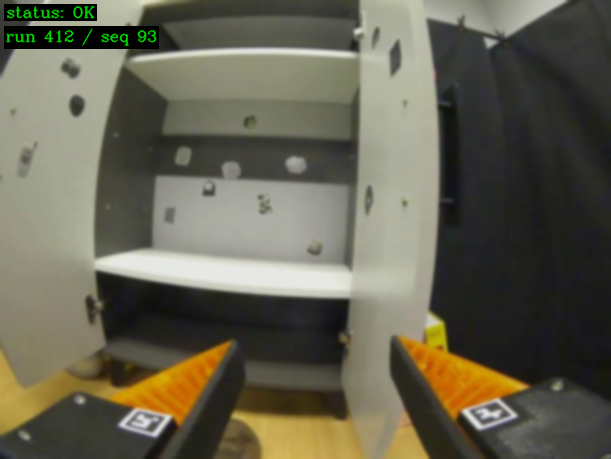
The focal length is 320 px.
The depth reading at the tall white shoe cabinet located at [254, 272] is 62 cm.
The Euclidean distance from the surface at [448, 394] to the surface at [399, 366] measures 4 cm.
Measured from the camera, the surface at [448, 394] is 10 cm away.
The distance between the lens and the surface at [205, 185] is 82 cm.
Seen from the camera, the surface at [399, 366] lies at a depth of 13 cm.
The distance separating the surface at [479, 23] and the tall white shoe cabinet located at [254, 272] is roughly 184 cm.
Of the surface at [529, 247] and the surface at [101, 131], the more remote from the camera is the surface at [529, 247].
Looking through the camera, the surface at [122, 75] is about 51 cm away.
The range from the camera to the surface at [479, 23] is 117 cm.
